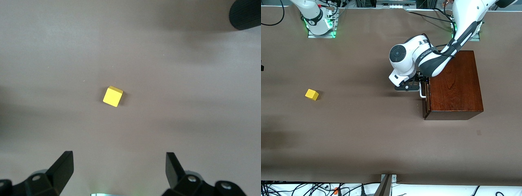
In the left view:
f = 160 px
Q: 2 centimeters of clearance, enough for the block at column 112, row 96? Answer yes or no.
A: No.
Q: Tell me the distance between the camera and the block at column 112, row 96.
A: As far as I can tell, the block at column 112, row 96 is 51.1 centimeters from the camera.
